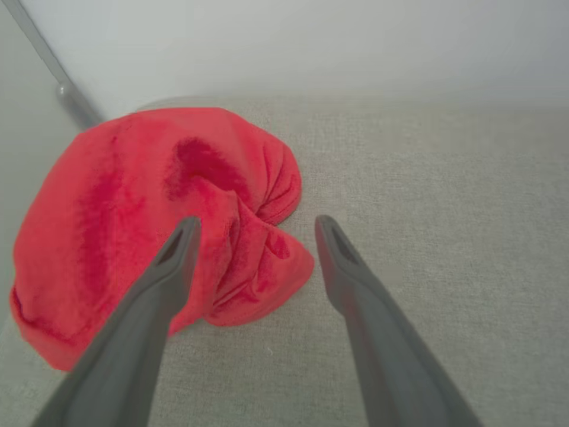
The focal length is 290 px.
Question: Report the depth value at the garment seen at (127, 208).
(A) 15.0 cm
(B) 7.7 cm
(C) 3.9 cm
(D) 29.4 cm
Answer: (A)

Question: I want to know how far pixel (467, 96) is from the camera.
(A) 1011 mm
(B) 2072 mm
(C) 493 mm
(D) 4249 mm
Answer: (C)

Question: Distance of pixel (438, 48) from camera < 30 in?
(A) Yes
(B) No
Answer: (A)

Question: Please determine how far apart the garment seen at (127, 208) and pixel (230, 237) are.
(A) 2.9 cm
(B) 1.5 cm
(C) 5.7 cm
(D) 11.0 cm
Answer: (C)

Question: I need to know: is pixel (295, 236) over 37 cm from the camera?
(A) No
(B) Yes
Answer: (A)

